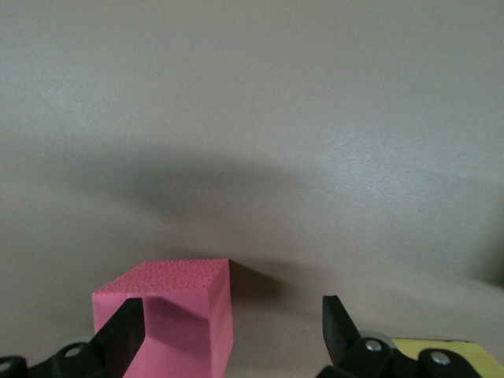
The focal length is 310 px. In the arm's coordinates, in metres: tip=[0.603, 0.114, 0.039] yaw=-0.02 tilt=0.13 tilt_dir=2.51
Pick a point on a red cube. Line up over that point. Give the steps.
Red cube: at (170, 315)
Where the gripper would land: (243, 276)
Offset right in the image ≈ -0.028 m
Offset up in the image ≈ 0.000 m
Image right, in the arm's axes = (cos(yaw), sin(yaw)) = (cos(-0.02), sin(-0.02)) = (1.000, -0.020)
Image up, in the arm's axes = (-sin(yaw), cos(yaw)) = (0.020, 1.000)
Move = offset right × image right + offset up × image up = -0.028 × (1.000, -0.020) + 0.000 × (0.020, 1.000) = (-0.028, 0.001) m
New position = tip + move = (0.603, 0.114) + (-0.028, 0.001) = (0.575, 0.115) m
Distance to move = √((-0.028)² + 0.001²) = 0.028 m
Lined up before moving (within 0.02 m)? 0.028 ≥ 0.02, so no
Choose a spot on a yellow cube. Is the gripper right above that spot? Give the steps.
Yellow cube: at (476, 357)
Where the gripper would land: (243, 276)
Offset right in the image ≈ 0.141 m
Offset up in the image ≈ -0.043 m
Image right, in the arm's axes = (cos(yaw), sin(yaw)) = (cos(-0.02), sin(-0.02)) = (1.000, -0.020)
Image up, in the arm's axes = (-sin(yaw), cos(yaw)) = (0.020, 1.000)
Move = offset right × image right + offset up × image up = 0.141 × (1.000, -0.020) + (-0.043) × (0.020, 1.000) = (0.140, -0.046) m
New position = tip + move = (0.603, 0.114) + (0.140, -0.046) = (0.743, 0.068) m
Distance to move = √(0.140² + (-0.046)²) = 0.147 m
Lined up (within 0.02 m)? 0.147 ≥ 0.02, so no
